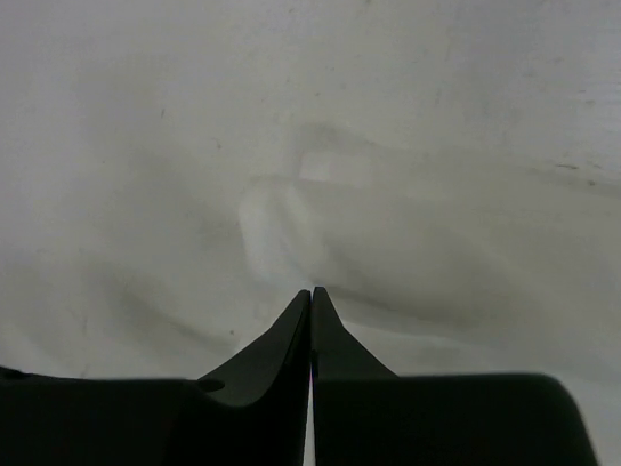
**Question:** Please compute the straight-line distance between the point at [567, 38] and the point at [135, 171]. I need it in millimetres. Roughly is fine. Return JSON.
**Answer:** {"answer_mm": 256}

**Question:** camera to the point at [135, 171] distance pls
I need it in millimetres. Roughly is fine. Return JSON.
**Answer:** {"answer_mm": 301}

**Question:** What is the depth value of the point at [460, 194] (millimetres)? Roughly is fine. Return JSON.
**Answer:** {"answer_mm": 167}

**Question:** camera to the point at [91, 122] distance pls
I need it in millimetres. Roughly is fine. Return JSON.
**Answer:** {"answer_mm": 329}

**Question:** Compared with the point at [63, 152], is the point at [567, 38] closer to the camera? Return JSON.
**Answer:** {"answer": true}

